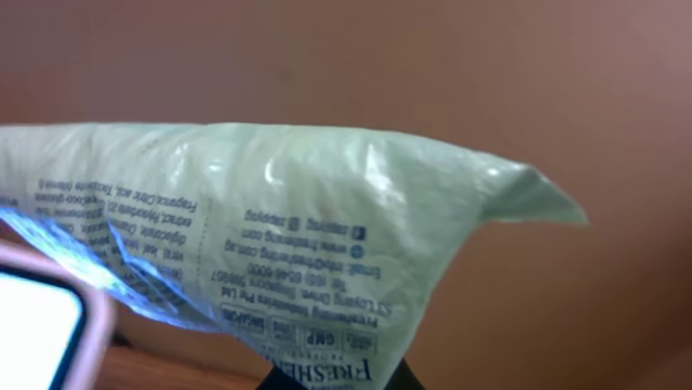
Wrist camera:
nearer the camera? the spot at pixel (91, 83) or the spot at pixel (687, 282)
The spot at pixel (91, 83).
How far away from the viewer does the spot at pixel (671, 330) sit?
0.463 m.
Work out how far the spot at pixel (518, 75) is from the camera's viewpoint.
0.210 m.
Determine whether the spot at pixel (399, 22) is positioned farther from the camera than the spot at pixel (52, 326). Write 1 for yes and 0 for no.
1
Let me know the depth of the spot at pixel (444, 342).
0.340 m.
